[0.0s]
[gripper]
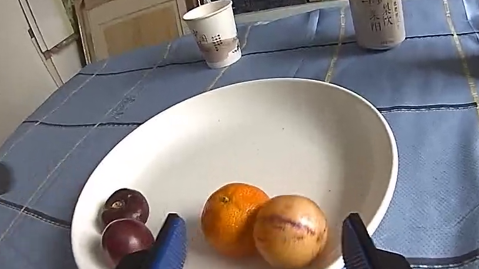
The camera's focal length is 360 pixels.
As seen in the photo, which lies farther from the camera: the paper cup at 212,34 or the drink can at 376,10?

The paper cup

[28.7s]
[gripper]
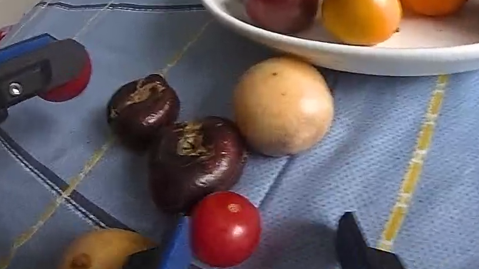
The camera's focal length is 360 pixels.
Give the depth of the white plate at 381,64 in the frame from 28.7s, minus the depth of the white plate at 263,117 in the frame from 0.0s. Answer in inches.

-8.5 inches

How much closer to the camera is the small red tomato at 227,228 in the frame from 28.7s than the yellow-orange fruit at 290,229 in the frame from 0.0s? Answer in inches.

2.9 inches

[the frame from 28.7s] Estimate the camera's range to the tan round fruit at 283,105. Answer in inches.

5.5 inches

